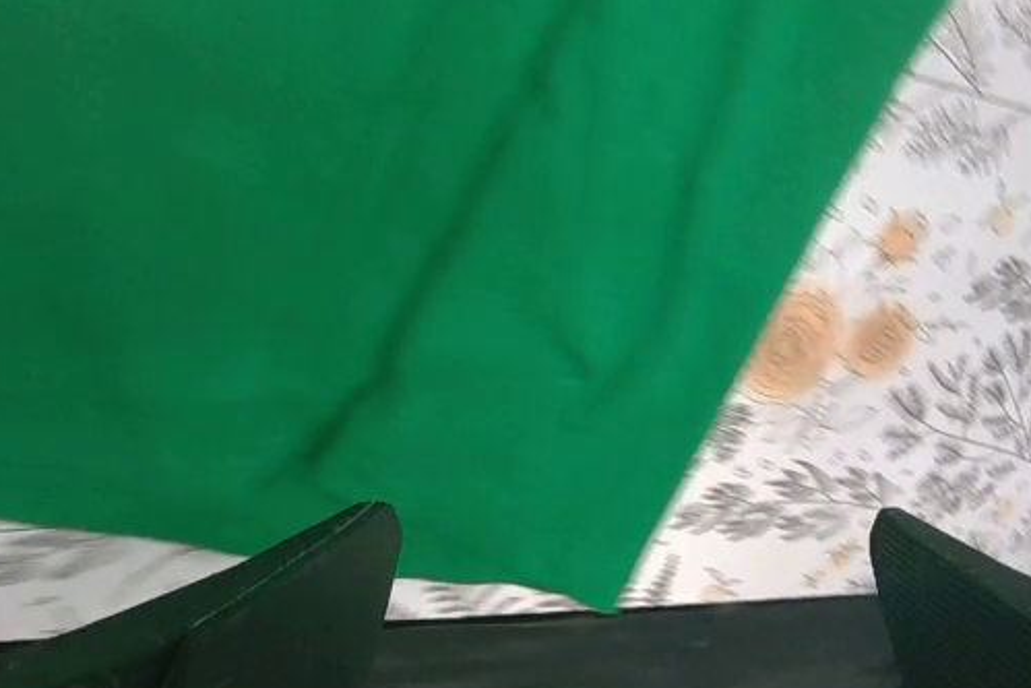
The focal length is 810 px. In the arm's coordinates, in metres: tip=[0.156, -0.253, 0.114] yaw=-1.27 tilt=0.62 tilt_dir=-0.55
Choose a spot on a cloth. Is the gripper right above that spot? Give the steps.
Cloth: pixel (424, 220)
Where the gripper would land: (462, 346)
Offset right in the image ~ -0.006 m
Offset up in the image ~ 0.037 m
Image right, in the arm's axes = (cos(yaw), sin(yaw)) = (cos(-1.27), sin(-1.27)) = (0.296, -0.955)
Image up, in the arm's axes = (-sin(yaw), cos(yaw)) = (0.955, 0.296)
Move = offset right * image right + offset up * image up = -0.006 * (0.296, -0.955) + 0.037 * (0.955, 0.296) = (0.034, 0.017) m
New position = tip + move = (0.156, -0.253) + (0.034, 0.017) = (0.190, -0.236) m
Distance to move = sqrt(0.034**2 + 0.017**2) = 0.038 m
Lined up (within 0.02 m)? 0.038 >= 0.02, so no
